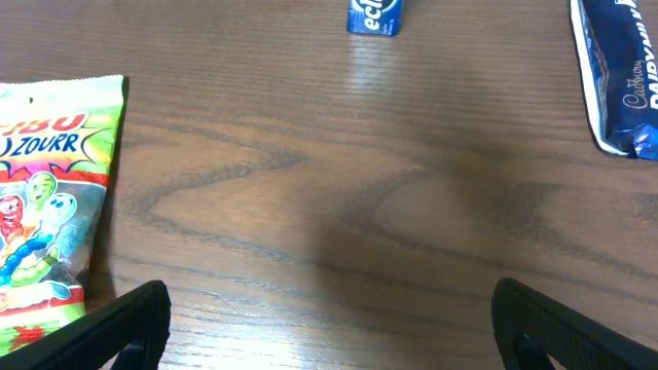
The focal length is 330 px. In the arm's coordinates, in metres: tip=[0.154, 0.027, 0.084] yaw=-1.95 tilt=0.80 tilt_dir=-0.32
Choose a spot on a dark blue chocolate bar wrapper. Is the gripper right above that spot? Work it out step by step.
Dark blue chocolate bar wrapper: at (613, 44)
Where the gripper would land: (336, 309)
Error right in the picture ≈ 0.179 m
Error up in the picture ≈ 0.159 m
Picture right, in the arm's axes = (cos(yaw), sin(yaw)) = (cos(-1.95), sin(-1.95)) = (-0.370, -0.929)
Picture up, in the arm's axes = (-sin(yaw), cos(yaw)) = (0.929, -0.370)
Move = error right * picture right + error up * picture up = 0.179 * (-0.370, -0.929) + 0.159 * (0.929, -0.370) = (0.081, -0.225) m
New position = tip + move = (0.154, 0.027) + (0.081, -0.225) = (0.235, -0.198) m
Length of the move = sqrt(0.081^2 + (-0.225)^2) = 0.239 m
Lined up (within 0.02 m)? 0.239 >= 0.02, so no
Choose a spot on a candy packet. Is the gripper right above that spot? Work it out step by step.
Candy packet: at (60, 114)
Where the gripper would land: (336, 309)
Error right in the picture ≈ -0.194 m
Error up in the picture ≈ 0.126 m
Picture right, in the arm's axes = (cos(yaw), sin(yaw)) = (cos(-1.95), sin(-1.95)) = (-0.370, -0.929)
Picture up, in the arm's axes = (-sin(yaw), cos(yaw)) = (0.929, -0.370)
Move = error right * picture right + error up * picture up = -0.194 * (-0.370, -0.929) + 0.126 * (0.929, -0.370) = (0.189, 0.134) m
New position = tip + move = (0.154, 0.027) + (0.189, 0.134) = (0.343, 0.161) m
Length of the move = sqrt(0.189^2 + 0.134^2) = 0.232 m
Lined up (within 0.02 m)? 0.232 >= 0.02, so no
